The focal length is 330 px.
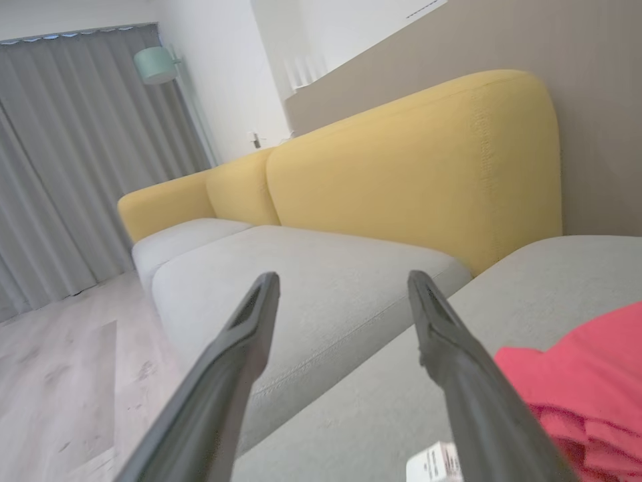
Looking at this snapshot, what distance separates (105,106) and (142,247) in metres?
1.716

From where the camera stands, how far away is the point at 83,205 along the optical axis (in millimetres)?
2935

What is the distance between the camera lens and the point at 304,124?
1.702m

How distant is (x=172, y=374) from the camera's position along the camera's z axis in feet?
3.905

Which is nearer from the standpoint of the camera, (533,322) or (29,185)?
(533,322)

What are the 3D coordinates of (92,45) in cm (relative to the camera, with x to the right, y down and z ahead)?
(-195.4, -167.2, 290.0)

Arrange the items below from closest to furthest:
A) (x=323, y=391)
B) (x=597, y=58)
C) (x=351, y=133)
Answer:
(x=323, y=391)
(x=597, y=58)
(x=351, y=133)

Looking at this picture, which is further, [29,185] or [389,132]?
[29,185]

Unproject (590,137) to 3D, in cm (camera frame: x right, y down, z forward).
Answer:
(60.9, -23.6, 69.7)

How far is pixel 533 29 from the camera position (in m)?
0.719

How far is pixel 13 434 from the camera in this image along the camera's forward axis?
111.0 cm

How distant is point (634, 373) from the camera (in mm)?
184

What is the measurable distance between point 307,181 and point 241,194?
0.747 meters

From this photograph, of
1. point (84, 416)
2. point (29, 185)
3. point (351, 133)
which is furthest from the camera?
point (29, 185)

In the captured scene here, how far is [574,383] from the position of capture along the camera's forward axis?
195 millimetres

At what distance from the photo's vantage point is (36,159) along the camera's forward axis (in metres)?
2.748

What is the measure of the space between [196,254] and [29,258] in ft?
8.027

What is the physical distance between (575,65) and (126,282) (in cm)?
304.4

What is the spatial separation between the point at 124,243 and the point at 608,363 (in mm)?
3531

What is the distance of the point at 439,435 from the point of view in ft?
0.824

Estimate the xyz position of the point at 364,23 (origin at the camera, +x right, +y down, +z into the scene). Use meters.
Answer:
(0.188, -0.946, 1.433)

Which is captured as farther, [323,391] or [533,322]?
[323,391]

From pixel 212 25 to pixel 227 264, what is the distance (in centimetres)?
185.5
